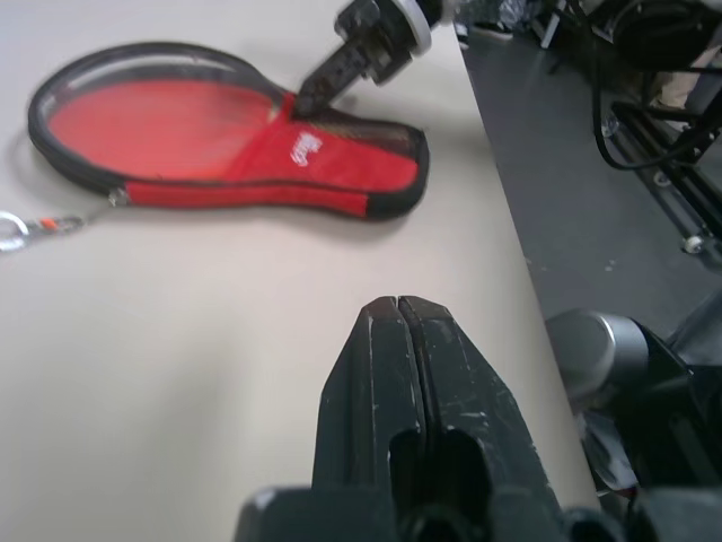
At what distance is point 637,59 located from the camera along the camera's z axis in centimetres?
31.8

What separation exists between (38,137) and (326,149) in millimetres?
169

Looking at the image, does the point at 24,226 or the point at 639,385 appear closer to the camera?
the point at 24,226

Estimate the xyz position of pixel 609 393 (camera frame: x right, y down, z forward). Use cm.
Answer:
(20.7, 10.9, 38.4)

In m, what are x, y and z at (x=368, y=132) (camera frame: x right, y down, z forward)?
(0.000, -0.098, 0.325)

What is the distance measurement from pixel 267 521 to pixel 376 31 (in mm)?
313

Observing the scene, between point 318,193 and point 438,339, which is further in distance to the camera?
point 318,193

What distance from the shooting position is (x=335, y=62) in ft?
1.026

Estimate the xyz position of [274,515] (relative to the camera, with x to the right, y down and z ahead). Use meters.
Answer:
(-0.010, 0.026, 0.047)

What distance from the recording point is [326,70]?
315mm

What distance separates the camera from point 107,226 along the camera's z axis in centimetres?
24.4

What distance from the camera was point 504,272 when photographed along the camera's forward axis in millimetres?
293

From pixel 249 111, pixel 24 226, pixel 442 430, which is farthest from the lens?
pixel 249 111

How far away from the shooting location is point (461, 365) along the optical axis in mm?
70

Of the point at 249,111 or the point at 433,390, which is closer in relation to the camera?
the point at 433,390

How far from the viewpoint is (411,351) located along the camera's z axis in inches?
2.82

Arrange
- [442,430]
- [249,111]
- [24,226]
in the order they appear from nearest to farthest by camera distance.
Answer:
[442,430] < [24,226] < [249,111]

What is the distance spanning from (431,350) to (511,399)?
0.014m

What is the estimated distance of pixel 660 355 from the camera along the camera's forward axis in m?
0.372

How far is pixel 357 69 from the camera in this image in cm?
31.6

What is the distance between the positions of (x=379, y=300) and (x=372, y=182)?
20.6cm
